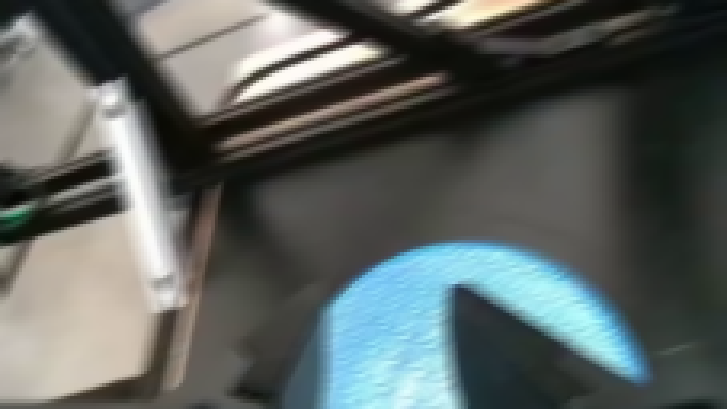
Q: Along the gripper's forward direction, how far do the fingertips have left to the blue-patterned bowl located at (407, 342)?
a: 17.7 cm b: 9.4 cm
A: b
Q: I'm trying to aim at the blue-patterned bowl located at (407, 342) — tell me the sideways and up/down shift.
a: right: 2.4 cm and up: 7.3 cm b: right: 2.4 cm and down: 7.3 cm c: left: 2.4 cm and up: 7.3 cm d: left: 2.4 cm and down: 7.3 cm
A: b
